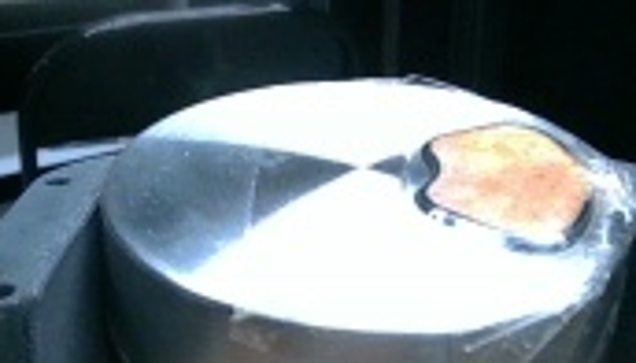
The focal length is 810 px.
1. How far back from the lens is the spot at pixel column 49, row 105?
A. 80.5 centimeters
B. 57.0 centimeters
A. 80.5 centimeters
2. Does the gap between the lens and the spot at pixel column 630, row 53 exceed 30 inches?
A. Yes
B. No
A. Yes
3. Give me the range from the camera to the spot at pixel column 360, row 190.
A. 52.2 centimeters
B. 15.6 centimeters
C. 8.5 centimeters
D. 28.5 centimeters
C. 8.5 centimeters
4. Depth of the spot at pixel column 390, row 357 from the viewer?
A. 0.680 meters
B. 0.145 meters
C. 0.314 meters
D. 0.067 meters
D. 0.067 meters
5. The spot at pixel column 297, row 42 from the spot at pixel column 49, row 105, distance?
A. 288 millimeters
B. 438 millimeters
A. 288 millimeters
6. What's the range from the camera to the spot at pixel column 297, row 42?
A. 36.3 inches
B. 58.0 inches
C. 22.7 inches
A. 36.3 inches
